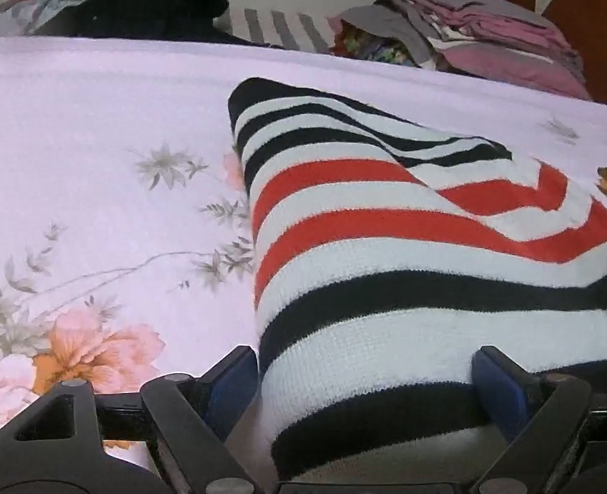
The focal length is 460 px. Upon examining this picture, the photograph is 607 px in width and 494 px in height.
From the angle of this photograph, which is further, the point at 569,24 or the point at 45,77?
the point at 569,24

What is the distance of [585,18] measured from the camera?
1.158m

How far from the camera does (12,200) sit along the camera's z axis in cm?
23.4

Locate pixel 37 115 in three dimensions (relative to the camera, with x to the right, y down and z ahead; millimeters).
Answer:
(-209, -99, 307)

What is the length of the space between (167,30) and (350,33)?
1.944 ft

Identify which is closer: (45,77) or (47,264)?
(47,264)

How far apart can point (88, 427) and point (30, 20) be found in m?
1.229

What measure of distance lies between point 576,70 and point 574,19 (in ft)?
1.296

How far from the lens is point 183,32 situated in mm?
1034

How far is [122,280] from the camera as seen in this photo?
0.214m

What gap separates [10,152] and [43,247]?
0.105 m

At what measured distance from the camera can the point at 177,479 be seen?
68 millimetres

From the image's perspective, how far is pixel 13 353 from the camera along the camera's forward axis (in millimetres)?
172

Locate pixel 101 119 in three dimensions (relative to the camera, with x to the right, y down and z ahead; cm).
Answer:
(-15.3, -9.3, 31.5)

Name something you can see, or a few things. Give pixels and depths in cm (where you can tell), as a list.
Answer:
- floral bedsheet (32, 187): 24.6 cm
- folded striped sweater (405, 261)

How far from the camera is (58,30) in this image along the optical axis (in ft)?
3.011

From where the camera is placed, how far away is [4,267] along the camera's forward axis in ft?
0.654

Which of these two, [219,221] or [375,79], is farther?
[375,79]
